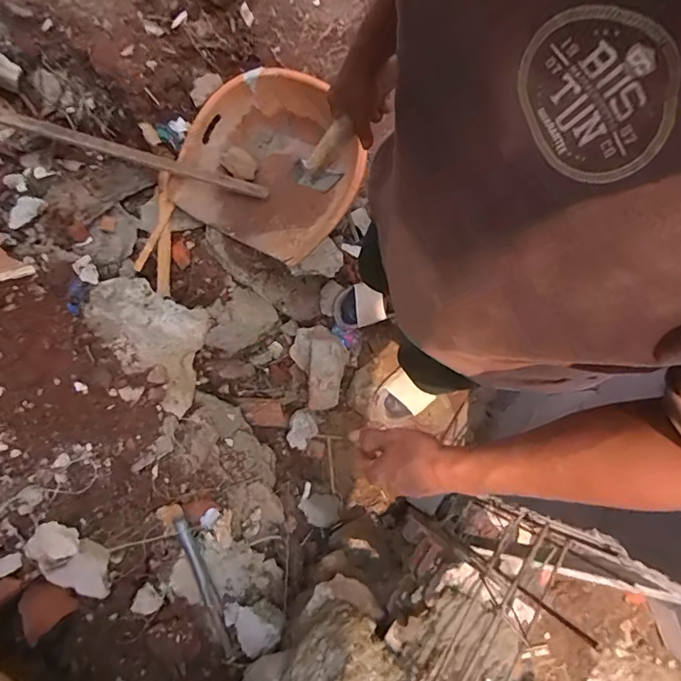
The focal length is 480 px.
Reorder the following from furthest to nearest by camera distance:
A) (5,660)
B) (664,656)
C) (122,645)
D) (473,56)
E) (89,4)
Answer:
(664,656), (89,4), (122,645), (5,660), (473,56)

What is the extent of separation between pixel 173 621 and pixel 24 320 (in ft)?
1.999

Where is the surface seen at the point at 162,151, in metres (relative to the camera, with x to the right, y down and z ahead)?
(-0.449, -0.477, 1.214)

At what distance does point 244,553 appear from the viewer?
3.379 ft

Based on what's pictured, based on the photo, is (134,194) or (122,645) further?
(134,194)

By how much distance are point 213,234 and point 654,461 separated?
40.45 inches

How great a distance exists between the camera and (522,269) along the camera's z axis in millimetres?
303

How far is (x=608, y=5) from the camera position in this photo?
184mm

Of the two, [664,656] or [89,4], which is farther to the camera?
[664,656]

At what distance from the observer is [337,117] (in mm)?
621

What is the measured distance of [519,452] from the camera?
0.384 meters

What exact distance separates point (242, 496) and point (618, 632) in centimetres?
115.5

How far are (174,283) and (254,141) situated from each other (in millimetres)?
429

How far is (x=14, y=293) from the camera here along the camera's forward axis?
887 mm

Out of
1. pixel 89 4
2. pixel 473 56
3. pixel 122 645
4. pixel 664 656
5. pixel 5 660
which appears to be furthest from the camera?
pixel 664 656

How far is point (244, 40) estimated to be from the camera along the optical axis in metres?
1.227

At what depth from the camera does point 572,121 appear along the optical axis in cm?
22.8

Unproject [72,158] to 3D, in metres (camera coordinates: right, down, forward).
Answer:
(-0.638, -0.433, 1.148)

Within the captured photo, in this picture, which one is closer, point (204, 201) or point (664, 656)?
point (204, 201)

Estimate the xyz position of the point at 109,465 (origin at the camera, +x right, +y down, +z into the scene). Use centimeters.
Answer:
(-42.3, 23.0, 88.1)

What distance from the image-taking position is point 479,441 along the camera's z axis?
4.070ft

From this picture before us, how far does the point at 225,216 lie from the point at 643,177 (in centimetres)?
105.1
